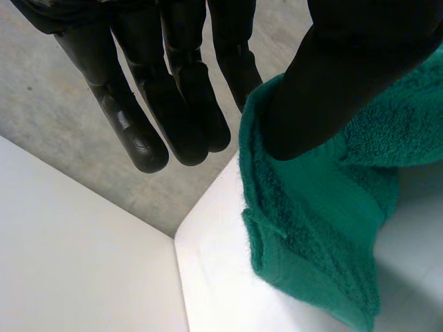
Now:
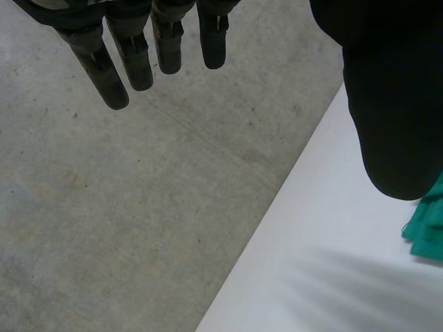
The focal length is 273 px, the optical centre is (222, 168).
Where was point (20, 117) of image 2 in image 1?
out of view
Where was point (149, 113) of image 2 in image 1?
out of view
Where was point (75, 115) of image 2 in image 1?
out of view
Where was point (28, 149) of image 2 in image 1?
out of view
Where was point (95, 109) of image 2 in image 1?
out of view
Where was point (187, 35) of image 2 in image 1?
out of view
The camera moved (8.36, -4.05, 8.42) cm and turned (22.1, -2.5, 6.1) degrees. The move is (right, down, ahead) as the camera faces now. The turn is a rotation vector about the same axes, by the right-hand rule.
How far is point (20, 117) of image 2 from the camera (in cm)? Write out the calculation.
Same point in image 1: out of view, so can't triangulate
Depth by eye ≈ 57.4 cm
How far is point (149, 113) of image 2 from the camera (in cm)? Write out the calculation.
Same point in image 1: out of view, so can't triangulate
Depth by eye ≈ 63.2 cm
